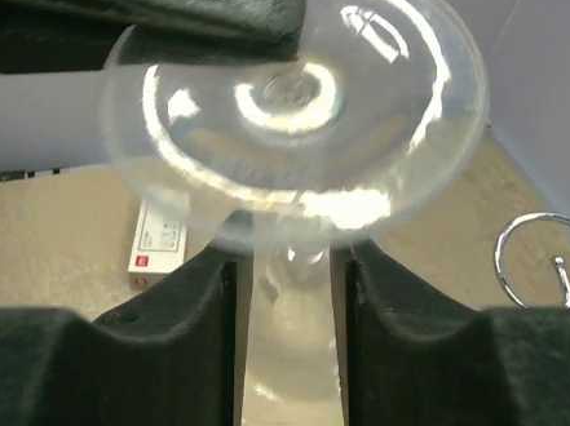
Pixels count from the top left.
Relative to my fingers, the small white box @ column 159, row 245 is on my left.
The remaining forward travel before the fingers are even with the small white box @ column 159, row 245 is 19 centimetres.
